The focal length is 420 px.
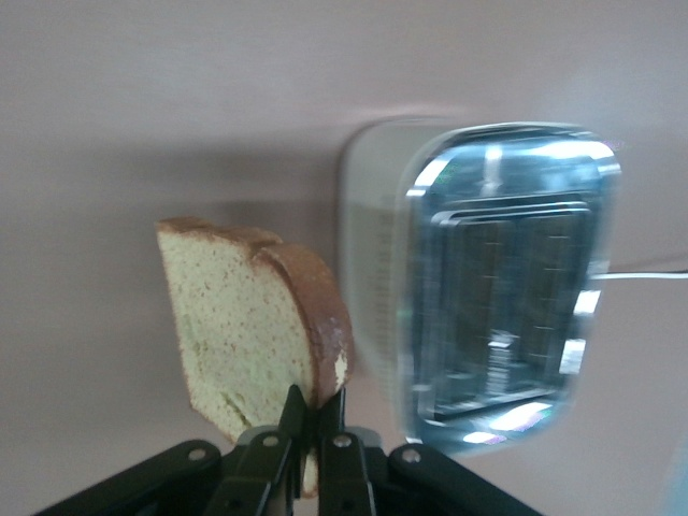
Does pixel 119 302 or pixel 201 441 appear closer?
pixel 201 441

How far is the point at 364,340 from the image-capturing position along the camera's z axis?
1.183 feet

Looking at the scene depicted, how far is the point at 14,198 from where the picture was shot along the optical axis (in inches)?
13.80

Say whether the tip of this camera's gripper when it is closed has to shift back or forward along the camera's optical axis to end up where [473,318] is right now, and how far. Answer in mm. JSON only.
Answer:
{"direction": "forward", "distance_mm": 127}

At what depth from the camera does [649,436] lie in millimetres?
701

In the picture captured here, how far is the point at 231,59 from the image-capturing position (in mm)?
359

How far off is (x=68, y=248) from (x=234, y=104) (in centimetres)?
20.0

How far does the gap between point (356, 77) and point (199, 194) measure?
18.3cm

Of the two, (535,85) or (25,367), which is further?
(535,85)

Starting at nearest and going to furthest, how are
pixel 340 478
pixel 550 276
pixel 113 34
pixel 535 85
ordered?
pixel 340 478 → pixel 550 276 → pixel 113 34 → pixel 535 85

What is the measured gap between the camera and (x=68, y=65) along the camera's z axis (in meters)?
0.331

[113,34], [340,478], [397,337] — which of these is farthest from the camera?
[113,34]

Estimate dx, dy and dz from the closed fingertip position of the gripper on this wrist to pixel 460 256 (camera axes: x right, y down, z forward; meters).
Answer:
(0.085, -0.062, 0.106)

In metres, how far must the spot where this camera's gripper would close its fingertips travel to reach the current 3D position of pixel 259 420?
0.032

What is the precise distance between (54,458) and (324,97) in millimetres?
465

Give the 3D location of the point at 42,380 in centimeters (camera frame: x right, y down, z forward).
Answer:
(-30.0, 11.9, 40.6)

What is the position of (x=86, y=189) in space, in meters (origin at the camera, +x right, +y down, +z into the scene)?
(-0.229, -0.062, 0.362)

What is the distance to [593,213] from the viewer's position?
28.5 cm

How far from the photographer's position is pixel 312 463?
0.458 ft

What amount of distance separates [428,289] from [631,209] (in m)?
0.416

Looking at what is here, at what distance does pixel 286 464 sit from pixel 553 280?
10.34 inches

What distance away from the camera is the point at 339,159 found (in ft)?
1.352

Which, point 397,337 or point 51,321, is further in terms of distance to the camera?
point 51,321

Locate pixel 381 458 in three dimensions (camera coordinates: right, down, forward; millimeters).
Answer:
(10, 56, 117)

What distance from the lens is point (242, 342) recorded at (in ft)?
0.577

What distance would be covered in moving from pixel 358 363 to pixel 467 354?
21.9 cm

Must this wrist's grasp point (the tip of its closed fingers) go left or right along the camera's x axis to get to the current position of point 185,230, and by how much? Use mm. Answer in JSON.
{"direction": "left", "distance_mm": 69}
